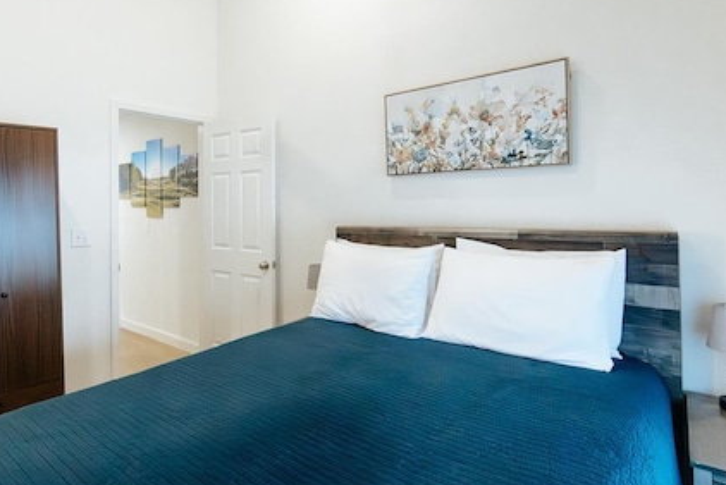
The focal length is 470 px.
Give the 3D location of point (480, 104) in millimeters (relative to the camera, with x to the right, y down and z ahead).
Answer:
(634, -777, 2657)

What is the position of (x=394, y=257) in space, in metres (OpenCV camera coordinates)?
(0.15, 0.07, 2.53)

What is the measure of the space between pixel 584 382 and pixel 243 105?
2.97 meters

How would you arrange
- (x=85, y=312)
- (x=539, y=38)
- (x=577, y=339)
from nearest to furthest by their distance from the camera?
(x=577, y=339)
(x=539, y=38)
(x=85, y=312)

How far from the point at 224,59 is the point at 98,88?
112 centimetres

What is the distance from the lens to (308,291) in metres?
3.46

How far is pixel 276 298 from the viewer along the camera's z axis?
348 cm

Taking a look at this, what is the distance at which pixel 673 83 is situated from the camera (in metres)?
2.26

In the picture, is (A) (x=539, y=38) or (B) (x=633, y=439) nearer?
(B) (x=633, y=439)

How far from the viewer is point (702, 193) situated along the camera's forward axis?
225 centimetres

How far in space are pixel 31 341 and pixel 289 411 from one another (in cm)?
183

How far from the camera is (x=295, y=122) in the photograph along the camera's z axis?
11.1 feet

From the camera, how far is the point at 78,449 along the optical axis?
3.94 ft

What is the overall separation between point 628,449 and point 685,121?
60.2 inches

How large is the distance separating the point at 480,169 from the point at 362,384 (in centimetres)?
149

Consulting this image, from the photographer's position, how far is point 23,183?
229cm

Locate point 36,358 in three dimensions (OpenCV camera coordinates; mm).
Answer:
(-1823, 650, 2437)

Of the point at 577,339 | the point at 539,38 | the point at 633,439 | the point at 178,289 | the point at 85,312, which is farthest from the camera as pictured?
the point at 178,289

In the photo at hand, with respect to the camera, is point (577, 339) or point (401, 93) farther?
point (401, 93)

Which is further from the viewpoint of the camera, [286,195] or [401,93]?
[286,195]

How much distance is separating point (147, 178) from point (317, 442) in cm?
408

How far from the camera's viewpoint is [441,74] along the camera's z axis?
110 inches

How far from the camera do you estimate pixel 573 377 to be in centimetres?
193
